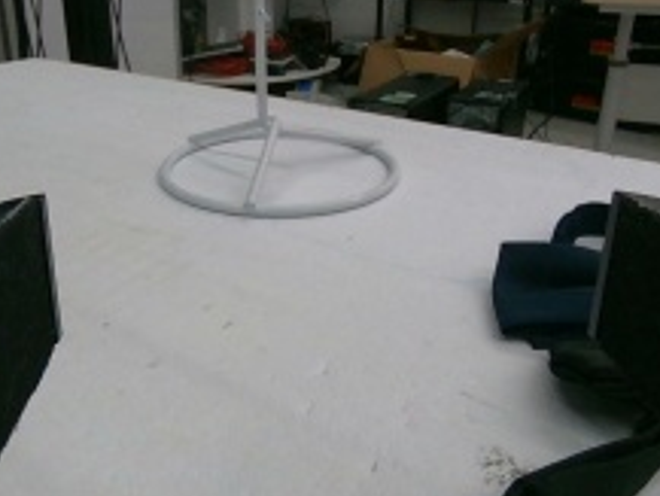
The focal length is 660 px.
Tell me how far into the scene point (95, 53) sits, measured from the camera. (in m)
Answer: 1.466 meters
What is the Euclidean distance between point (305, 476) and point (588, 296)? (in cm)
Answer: 11.8 centimeters
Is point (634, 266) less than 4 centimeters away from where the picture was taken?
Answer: no
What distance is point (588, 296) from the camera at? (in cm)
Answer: 23.6 centimeters
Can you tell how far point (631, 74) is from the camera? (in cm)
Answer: 170.4 centimeters
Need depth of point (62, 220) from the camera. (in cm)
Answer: 31.5 centimeters
